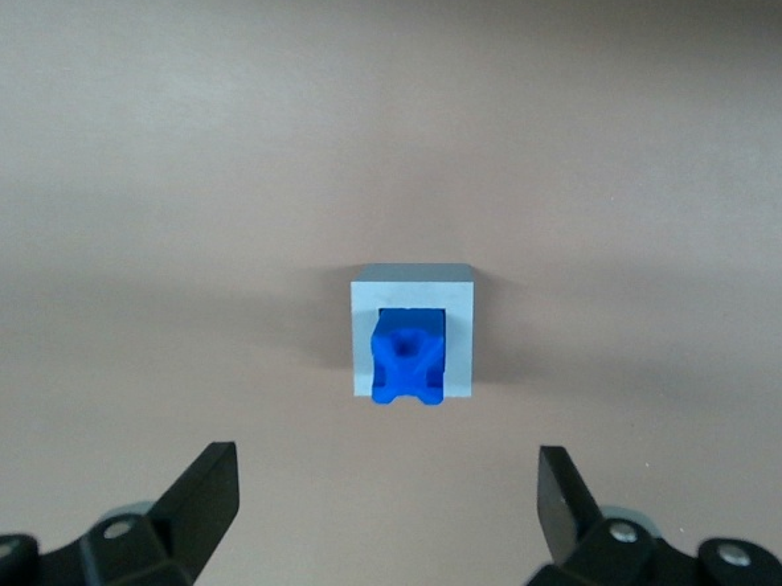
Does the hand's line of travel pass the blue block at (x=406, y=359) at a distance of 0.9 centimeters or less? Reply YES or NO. NO
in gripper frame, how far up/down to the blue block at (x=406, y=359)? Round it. Go 2 centimeters down.
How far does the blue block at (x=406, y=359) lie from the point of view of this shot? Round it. Close to 31 centimeters.
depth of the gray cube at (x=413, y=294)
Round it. About 38 centimeters from the camera.
